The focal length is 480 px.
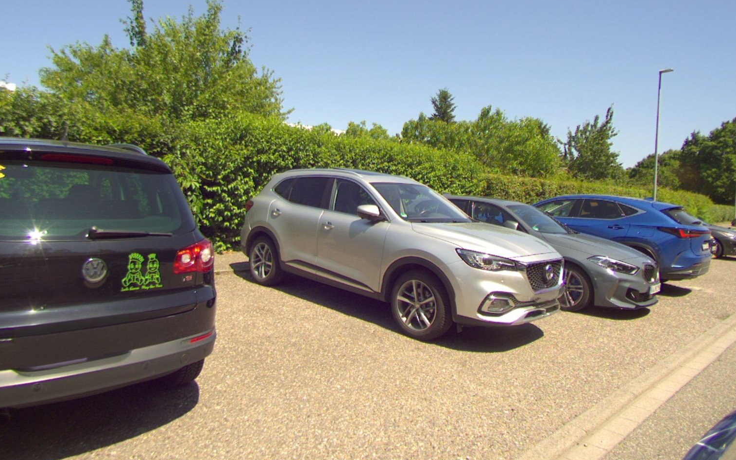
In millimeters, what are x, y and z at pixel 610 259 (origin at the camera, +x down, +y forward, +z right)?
(360, 6674, 3162)

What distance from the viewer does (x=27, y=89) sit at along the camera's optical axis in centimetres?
661

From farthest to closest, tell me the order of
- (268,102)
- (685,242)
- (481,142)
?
(481,142) > (268,102) > (685,242)

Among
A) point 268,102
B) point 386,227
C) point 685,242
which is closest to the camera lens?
point 386,227

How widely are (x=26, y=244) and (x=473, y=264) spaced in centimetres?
362

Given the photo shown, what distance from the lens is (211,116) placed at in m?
10.2

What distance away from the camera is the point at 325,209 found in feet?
19.7

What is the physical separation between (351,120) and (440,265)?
4413 centimetres

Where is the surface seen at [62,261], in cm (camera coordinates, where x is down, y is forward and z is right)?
(15, 218, -144)

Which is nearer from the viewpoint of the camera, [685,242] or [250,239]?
[250,239]

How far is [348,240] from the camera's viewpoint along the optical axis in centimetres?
562

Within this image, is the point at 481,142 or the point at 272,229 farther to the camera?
the point at 481,142

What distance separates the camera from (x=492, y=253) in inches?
185

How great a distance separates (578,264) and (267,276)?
13.9 feet

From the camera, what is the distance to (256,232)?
7.02m

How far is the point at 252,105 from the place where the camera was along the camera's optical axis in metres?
12.7

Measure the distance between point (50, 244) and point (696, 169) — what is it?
297 feet

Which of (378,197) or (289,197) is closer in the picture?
(378,197)

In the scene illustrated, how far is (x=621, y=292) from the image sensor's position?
665 cm

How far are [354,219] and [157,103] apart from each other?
5659 mm

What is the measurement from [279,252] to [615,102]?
28.0 m

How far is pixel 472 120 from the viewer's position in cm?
2045

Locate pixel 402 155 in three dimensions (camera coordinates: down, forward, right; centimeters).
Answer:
(-175, 1181, 84)
